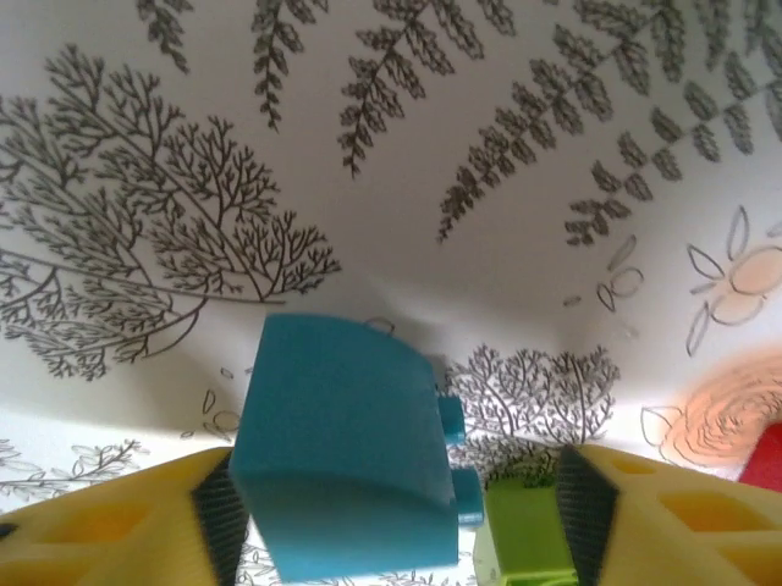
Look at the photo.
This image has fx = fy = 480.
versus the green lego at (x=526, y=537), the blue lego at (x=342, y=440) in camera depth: closer
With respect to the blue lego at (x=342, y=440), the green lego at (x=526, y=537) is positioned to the right in the frame.
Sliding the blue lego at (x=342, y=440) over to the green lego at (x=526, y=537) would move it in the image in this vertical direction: down.
